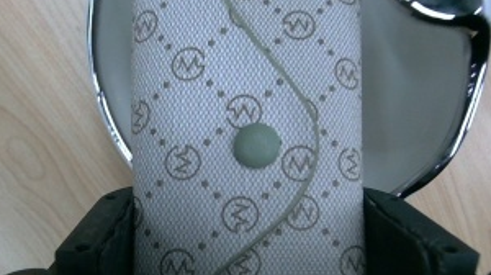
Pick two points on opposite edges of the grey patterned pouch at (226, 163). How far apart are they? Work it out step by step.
Physical size ≈ 5.3 cm
Edge pixels: (135, 164), (361, 162)
Size in the image = √((361 - 135)² + (164 - 162)²) = 226 px
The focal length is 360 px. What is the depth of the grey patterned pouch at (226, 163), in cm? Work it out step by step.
Depth = focal length · physical size / size in the image = 360 · 5.3 / 226 = 8.4 cm
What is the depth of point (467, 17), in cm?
9.4
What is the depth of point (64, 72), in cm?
18.4
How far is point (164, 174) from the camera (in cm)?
8.1
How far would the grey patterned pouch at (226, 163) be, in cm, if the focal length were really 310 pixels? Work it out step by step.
Depth = focal length · physical size / size in the image = 310 · 5.3 / 226 = 7.3 cm
